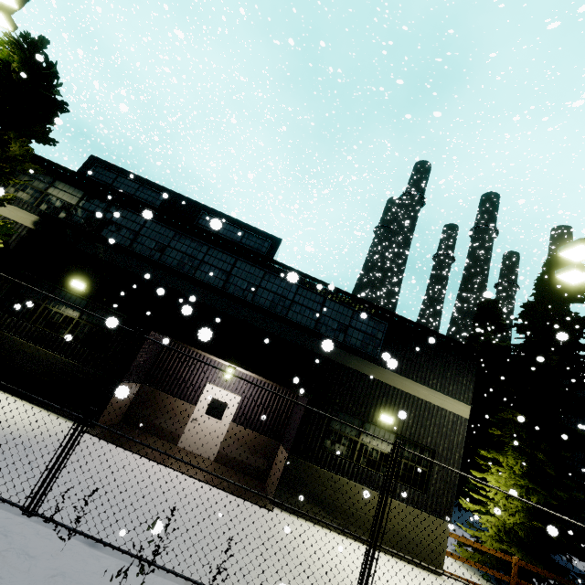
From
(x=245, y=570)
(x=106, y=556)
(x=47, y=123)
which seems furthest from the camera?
(x=47, y=123)

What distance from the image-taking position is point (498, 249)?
9.89m

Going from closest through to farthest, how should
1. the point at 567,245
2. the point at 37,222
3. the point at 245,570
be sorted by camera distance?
the point at 245,570, the point at 567,245, the point at 37,222

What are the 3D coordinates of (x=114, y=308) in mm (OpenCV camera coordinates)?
(-6263, 564, 10305)

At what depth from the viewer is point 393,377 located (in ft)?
36.4

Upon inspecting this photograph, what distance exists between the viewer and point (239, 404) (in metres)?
11.8

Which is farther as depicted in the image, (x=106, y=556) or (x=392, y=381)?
(x=392, y=381)

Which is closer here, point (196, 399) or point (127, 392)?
point (127, 392)

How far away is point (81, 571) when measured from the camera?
3.88 metres

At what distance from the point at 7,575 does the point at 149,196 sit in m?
15.1

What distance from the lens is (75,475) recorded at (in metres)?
6.13

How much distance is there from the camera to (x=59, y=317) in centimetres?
1008

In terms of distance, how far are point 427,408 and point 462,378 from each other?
199cm

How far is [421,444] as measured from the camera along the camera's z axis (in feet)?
34.7

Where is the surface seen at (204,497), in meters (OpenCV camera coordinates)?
(-2.34, 5.43, 7.75)

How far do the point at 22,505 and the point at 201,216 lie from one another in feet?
42.8

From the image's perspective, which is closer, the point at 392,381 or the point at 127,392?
the point at 127,392

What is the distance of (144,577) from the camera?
4059 mm

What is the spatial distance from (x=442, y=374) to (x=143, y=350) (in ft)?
36.9

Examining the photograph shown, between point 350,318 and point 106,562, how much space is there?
9.45 m

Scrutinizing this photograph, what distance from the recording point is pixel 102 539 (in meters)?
4.64

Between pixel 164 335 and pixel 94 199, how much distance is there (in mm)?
6261

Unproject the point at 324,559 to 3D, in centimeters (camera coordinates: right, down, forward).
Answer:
(77, 655, 716)
